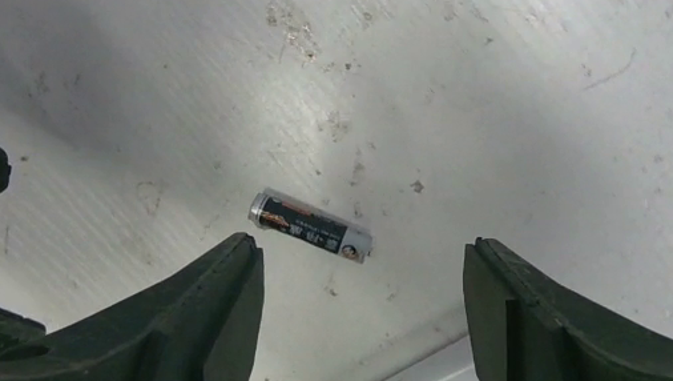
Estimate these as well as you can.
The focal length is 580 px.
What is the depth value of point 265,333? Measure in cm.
Roughly 21.8cm
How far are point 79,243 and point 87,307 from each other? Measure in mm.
Roughly 26mm
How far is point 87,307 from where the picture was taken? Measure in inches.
Roughly 9.0in
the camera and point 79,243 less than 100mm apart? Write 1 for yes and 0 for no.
0
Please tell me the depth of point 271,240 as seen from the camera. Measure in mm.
Roughly 207mm
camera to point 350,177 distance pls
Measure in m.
Roughly 0.194m
